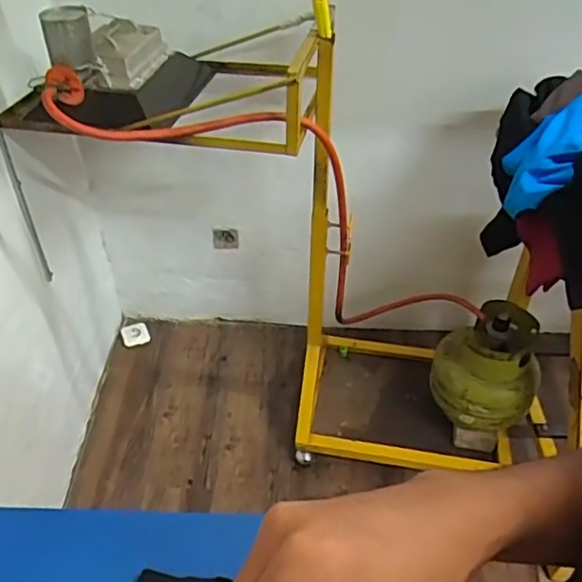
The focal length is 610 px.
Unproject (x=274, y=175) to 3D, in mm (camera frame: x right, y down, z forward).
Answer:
(-42, -302, 1587)

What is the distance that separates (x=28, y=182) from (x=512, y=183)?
3.297ft

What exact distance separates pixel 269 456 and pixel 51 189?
0.903 meters

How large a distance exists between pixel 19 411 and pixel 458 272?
1.273 m

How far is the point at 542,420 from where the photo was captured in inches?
61.87

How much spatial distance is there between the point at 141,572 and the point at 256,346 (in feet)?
4.258

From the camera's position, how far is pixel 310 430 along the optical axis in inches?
64.43

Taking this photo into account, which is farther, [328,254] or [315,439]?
[315,439]

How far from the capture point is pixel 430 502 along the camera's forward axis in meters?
0.271

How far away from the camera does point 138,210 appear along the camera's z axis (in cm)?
176.7

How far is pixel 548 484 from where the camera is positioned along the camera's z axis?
0.319 m

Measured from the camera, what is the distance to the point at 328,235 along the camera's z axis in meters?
1.430

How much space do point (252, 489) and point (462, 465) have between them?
541 millimetres

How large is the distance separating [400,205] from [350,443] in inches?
25.77

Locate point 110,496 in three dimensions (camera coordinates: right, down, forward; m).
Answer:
(-0.464, 0.527, 1.577)

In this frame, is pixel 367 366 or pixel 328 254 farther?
pixel 367 366

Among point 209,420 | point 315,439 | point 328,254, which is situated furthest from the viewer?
point 209,420

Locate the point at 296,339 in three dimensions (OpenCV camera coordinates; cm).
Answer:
(1.8, 16.0, 203.6)

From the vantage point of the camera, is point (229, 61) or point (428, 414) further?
point (428, 414)

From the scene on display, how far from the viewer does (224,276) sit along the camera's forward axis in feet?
6.499

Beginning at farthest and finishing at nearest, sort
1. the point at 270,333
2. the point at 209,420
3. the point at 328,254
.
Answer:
the point at 270,333 > the point at 209,420 > the point at 328,254

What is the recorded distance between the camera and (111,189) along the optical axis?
169.5 cm

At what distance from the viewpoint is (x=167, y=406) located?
6.051 ft
